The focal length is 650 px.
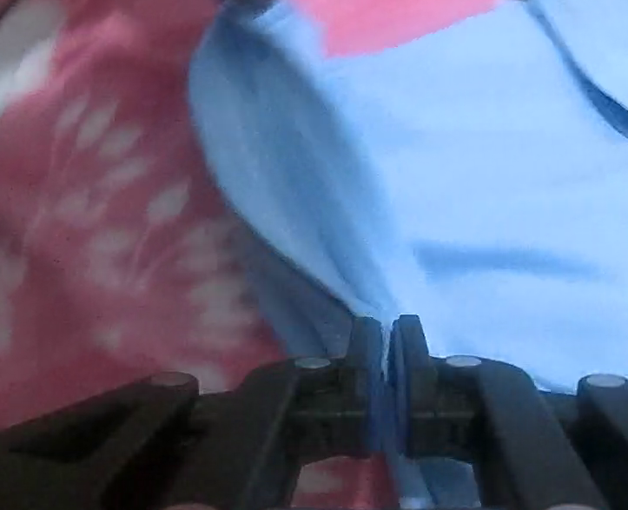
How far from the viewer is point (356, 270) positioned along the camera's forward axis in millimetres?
156

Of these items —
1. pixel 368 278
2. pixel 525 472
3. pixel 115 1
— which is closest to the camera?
pixel 525 472

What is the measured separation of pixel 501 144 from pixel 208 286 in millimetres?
106

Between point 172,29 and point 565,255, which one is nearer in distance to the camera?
point 565,255

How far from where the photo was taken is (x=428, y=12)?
10.08 inches

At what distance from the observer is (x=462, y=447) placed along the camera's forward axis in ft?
0.296

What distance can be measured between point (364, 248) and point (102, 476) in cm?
10.1

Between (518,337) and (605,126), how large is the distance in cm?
8.7

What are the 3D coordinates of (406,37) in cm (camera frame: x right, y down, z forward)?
(3.6, -8.8, 24.8)

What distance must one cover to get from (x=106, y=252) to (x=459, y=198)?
0.392 ft

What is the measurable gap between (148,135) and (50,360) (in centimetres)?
9.3

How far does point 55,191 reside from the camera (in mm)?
233

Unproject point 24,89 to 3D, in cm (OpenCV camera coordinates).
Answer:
(-13.5, -7.3, 27.0)

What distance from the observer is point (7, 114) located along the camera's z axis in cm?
26.3

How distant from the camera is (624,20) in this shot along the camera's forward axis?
214 millimetres

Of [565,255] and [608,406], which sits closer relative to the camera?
[608,406]

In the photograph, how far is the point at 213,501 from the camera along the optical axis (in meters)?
0.063

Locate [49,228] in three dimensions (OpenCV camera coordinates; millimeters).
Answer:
(-98, -8, 224)

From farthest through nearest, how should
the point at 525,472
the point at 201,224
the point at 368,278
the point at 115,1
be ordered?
the point at 115,1, the point at 201,224, the point at 368,278, the point at 525,472

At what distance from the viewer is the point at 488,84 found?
21.9cm

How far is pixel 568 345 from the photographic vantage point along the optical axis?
166 millimetres

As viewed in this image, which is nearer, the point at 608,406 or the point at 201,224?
the point at 608,406
